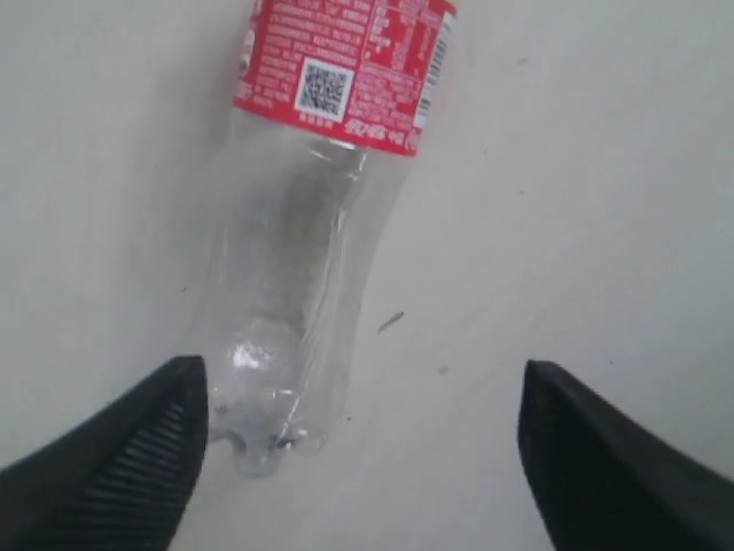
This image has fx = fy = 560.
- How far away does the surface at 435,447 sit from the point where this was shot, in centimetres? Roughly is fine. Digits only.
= 26
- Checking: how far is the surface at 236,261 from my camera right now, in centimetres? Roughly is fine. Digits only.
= 23
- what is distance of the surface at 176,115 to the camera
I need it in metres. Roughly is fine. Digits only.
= 0.22
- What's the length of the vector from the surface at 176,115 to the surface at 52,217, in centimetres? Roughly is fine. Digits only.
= 6
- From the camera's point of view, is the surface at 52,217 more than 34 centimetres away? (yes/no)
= No
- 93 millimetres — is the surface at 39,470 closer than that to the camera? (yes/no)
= Yes
